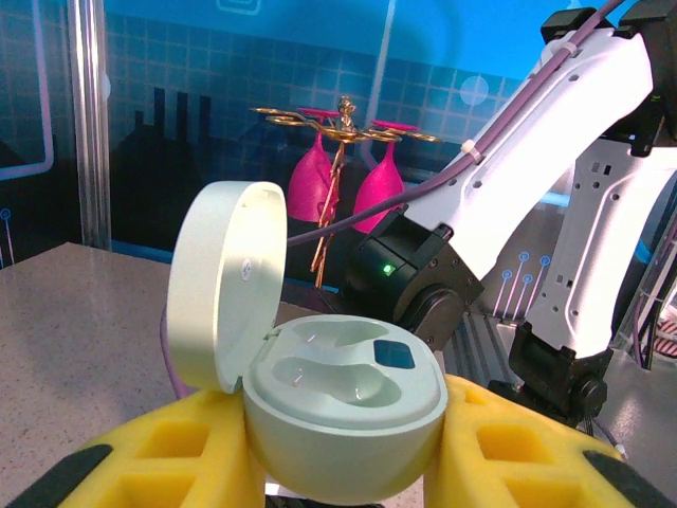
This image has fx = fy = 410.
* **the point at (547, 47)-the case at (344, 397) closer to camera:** the case at (344, 397)
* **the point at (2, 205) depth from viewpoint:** 626 millimeters
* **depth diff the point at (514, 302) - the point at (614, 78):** 481 millimeters
